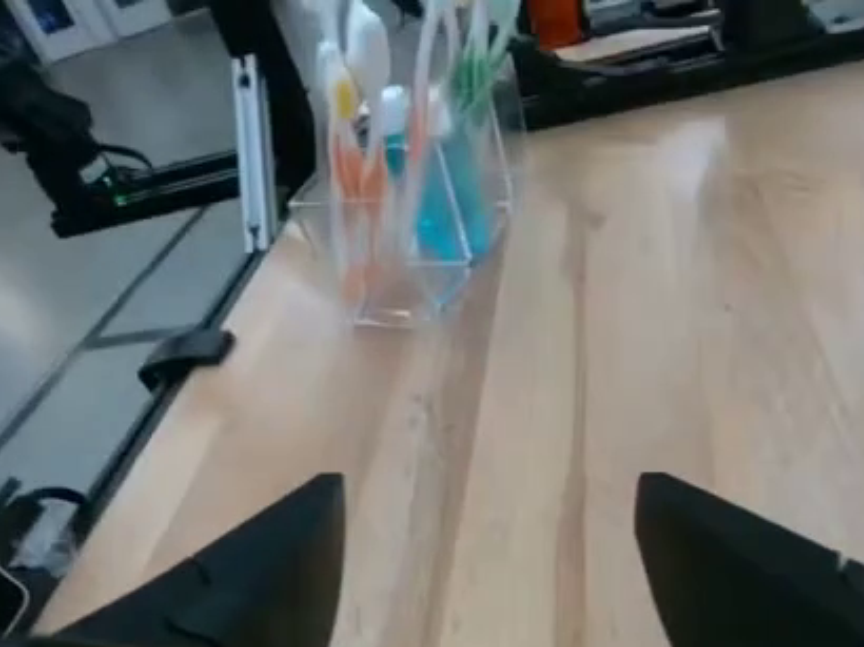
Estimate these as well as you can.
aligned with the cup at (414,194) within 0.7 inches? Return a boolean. false
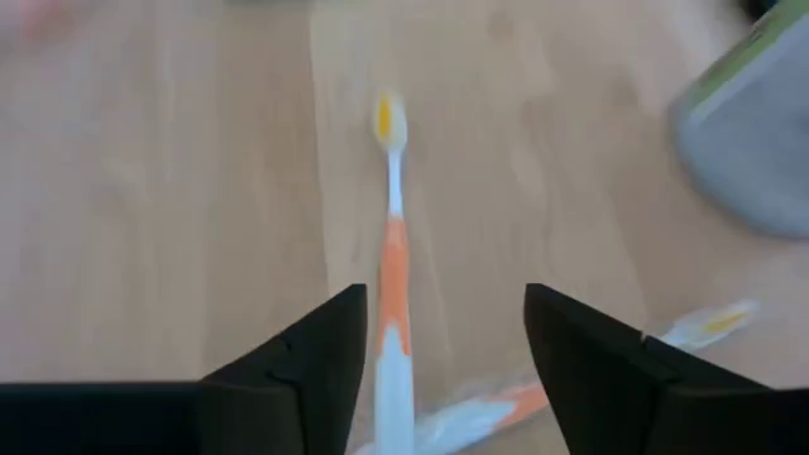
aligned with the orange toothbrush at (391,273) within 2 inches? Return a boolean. true
